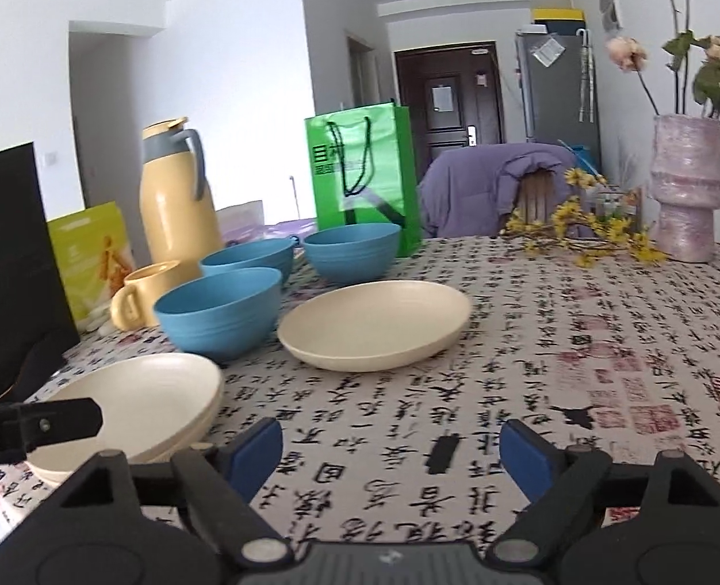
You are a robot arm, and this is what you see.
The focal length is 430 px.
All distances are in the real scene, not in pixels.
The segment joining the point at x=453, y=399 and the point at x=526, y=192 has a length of 1.111 m.
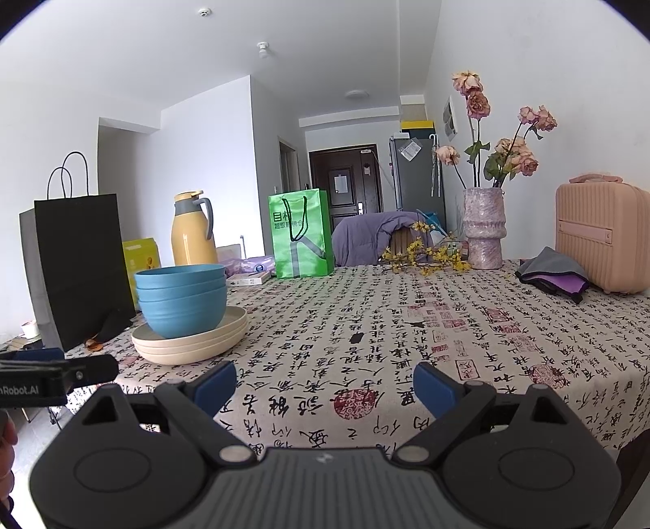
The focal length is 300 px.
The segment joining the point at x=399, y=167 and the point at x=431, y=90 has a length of 1.055 m.
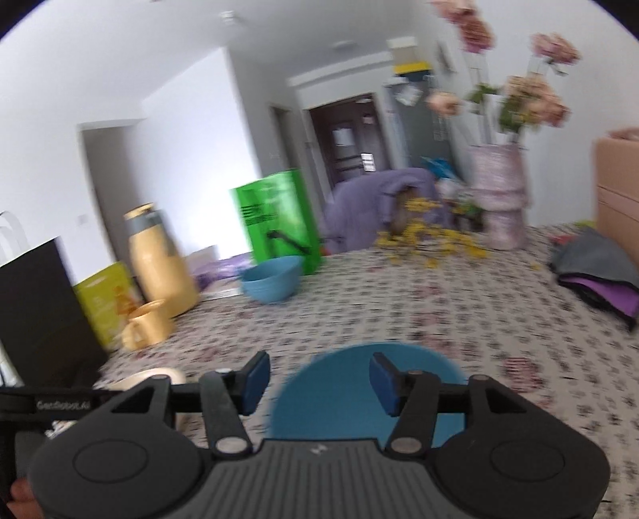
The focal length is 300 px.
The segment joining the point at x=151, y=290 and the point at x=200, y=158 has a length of 2.820 m.
